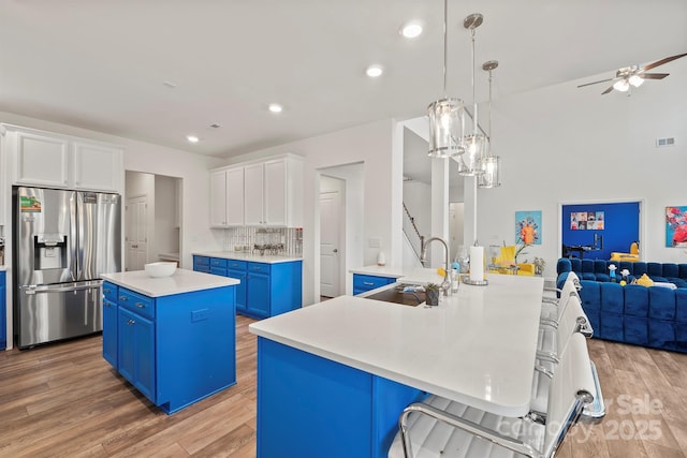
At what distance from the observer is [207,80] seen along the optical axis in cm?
279

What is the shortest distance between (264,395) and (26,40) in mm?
2981

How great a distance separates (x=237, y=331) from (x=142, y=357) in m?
1.71

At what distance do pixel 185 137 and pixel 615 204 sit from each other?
349 inches

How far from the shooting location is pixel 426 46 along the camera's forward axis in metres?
2.22

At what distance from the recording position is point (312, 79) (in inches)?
109

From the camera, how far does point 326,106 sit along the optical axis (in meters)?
3.38

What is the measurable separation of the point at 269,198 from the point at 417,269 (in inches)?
97.6

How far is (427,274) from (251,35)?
8.13ft

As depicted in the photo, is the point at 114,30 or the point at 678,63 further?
the point at 678,63

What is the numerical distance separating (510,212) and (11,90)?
918cm

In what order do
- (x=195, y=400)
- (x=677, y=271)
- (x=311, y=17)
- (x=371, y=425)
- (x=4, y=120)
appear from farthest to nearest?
1. (x=677, y=271)
2. (x=4, y=120)
3. (x=195, y=400)
4. (x=311, y=17)
5. (x=371, y=425)

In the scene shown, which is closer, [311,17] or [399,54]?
[311,17]

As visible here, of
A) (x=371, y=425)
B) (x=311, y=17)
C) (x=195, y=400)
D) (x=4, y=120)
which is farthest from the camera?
(x=4, y=120)

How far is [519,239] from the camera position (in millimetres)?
7766

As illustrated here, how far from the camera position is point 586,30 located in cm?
201

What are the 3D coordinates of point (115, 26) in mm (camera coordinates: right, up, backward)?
(-1543, 1372, -2037)

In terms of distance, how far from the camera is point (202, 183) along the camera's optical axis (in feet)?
18.2

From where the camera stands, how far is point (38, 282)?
3328 mm

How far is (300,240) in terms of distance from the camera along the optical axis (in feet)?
15.8

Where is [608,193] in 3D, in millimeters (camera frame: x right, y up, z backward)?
(5986, 801, -6812)

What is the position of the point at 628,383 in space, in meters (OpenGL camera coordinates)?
(2.50, -1.36, -2.64)

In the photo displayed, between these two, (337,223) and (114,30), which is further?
(337,223)
